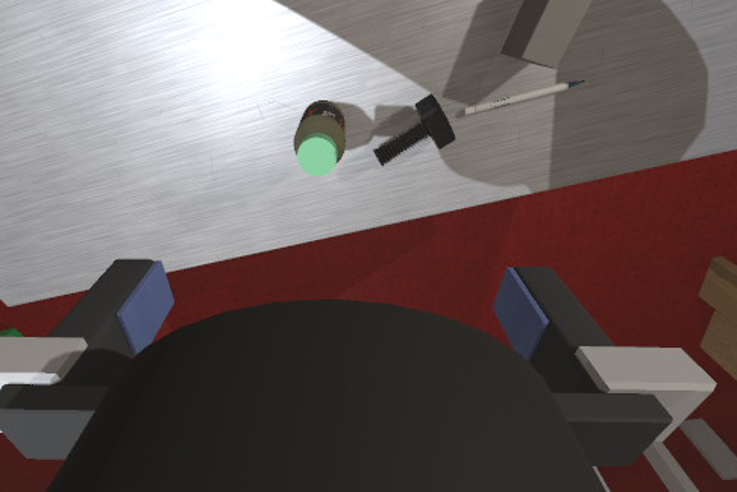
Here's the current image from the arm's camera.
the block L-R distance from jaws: 16.3cm right
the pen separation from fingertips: 32.3cm
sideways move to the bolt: 8.1cm right
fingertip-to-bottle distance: 17.7cm
